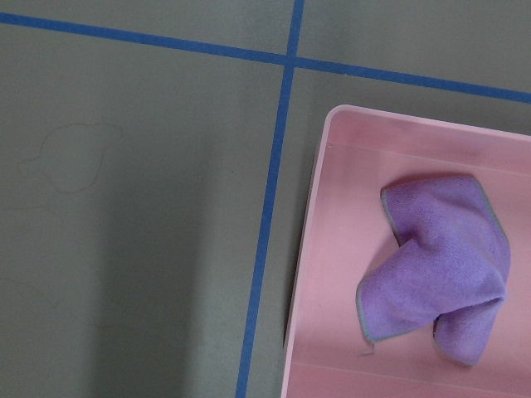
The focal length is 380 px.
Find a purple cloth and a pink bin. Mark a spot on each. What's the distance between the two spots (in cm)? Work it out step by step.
Purple cloth: pixel (446, 273), depth ≈ 30.7 cm
Pink bin: pixel (371, 148), depth ≈ 38.1 cm
Difference in the image plane ≈ 11.6 cm
Depth difference = 38.1 - 30.7 = 7.4 cm
Total distance = sqrt(difference in the image plane^2 + depth difference^2) = sqrt(11.6^2 + 7.4^2) = 13.8 cm
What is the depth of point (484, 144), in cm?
31.4
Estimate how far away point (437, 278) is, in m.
0.314
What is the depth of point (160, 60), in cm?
38.1
